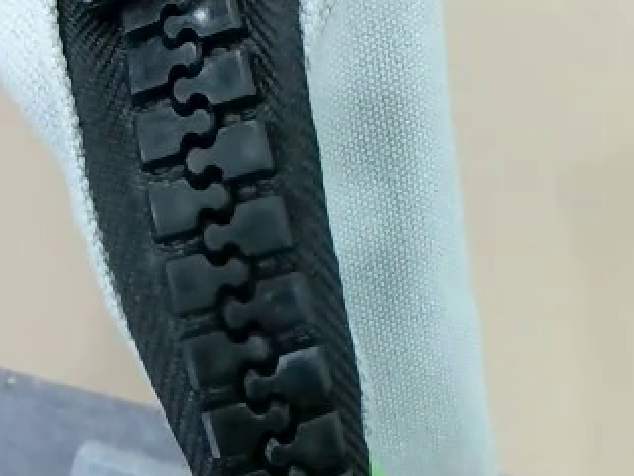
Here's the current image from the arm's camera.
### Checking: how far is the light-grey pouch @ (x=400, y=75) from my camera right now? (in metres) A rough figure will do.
about 0.11 m

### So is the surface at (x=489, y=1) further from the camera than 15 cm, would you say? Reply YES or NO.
YES

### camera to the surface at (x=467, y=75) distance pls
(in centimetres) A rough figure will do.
about 37 cm

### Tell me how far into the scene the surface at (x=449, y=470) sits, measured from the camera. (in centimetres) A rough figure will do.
about 14 cm

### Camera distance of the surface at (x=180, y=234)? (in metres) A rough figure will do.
about 0.08 m

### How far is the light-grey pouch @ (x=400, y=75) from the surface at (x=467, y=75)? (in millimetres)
about 279 mm

